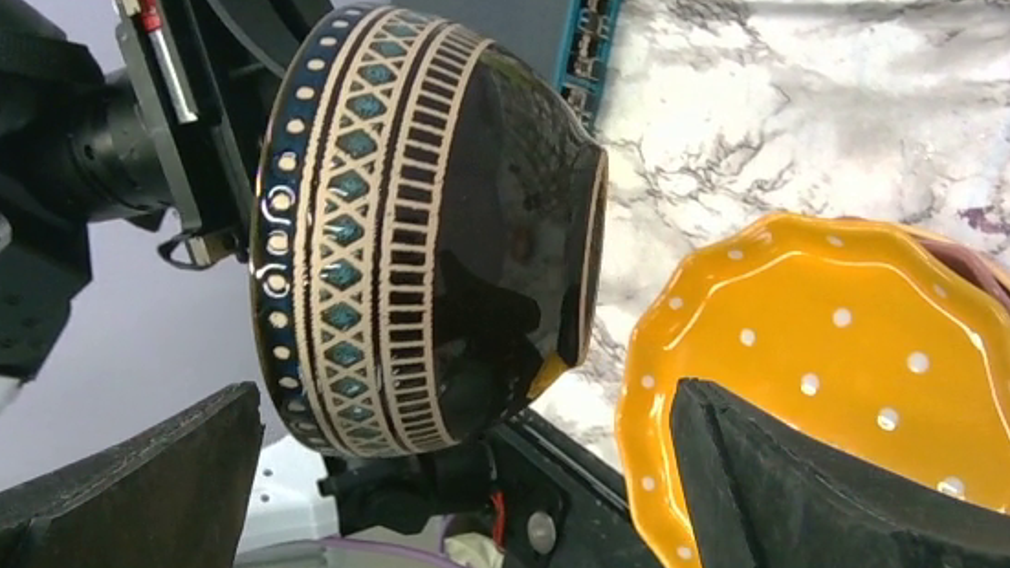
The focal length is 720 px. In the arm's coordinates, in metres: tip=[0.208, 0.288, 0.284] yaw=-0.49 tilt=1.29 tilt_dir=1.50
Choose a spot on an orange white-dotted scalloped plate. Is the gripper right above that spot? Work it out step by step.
Orange white-dotted scalloped plate: at (829, 321)
Going straight down, the gripper lands at: (470, 397)
Error right in the image ~ -0.044 m, ignoring height (the point only appears right of the landing spot because of the viewpoint)
Error up in the image ~ 0.044 m
Image right, in the arm's axes = (cos(yaw), sin(yaw)) = (cos(-0.49), sin(-0.49)) = (0.882, -0.471)
Image up, in the arm's axes = (-sin(yaw), cos(yaw)) = (0.471, 0.882)
Move = error right * image right + error up * image up = -0.044 * (0.882, -0.471) + 0.044 * (0.471, 0.882) = (-0.018, 0.060) m
Goal = tip + move = (0.208, 0.288) + (-0.018, 0.060) = (0.190, 0.348) m
Length of the move = sqrt((-0.018)**2 + 0.060**2) = 0.063 m
Lined up (within 0.02 m)? 0.063 >= 0.02, so no
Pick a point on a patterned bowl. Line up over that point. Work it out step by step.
Patterned bowl: at (426, 251)
Going straight down, the gripper lands at: (470, 397)
Error right in the image ~ 0.015 m, ignoring height (the point only appears left of the landing spot because of the viewpoint)
Error up in the image ~ 0.025 m
Image right, in the arm's axes = (cos(yaw), sin(yaw)) = (cos(-0.49), sin(-0.49)) = (0.882, -0.471)
Image up, in the arm's axes = (-sin(yaw), cos(yaw)) = (0.471, 0.882)
Move = error right * image right + error up * image up = 0.015 * (0.882, -0.471) + 0.025 * (0.471, 0.882) = (0.025, 0.015) m
Goal = tip + move = (0.208, 0.288) + (0.025, 0.015) = (0.233, 0.303) m
Length of the move = sqrt(0.025**2 + 0.015**2) = 0.029 m
Lined up already (within 0.02 m)? 0.029 >= 0.02, so no
